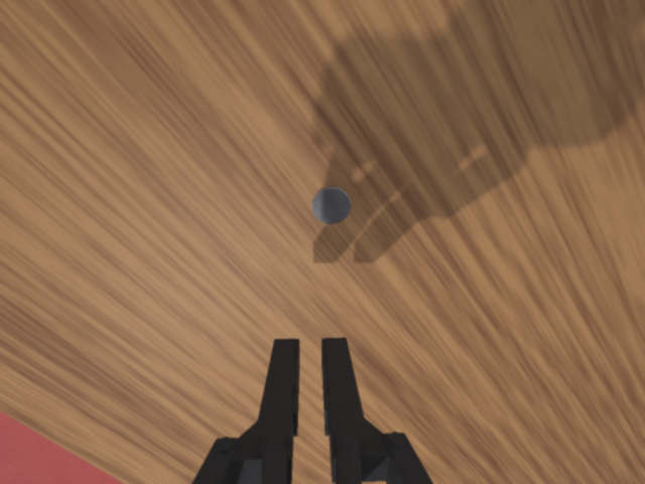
| closer to viewer the coin at (331, 205) vs pixel (248, 11) | pixel (248, 11) |
| depth to pixel (218, 306) (cm) | 20.6 |
| estimated 3D distance, the coin at (331, 205) to pixel (219, 193) (cm) | 5.6 |
| distant one of pixel (637, 192), pixel (317, 422) | pixel (317, 422) |
| depth to pixel (219, 193) (cm) | 17.7 |
| pixel (447, 369) distance to camera (cm) | 23.2 |
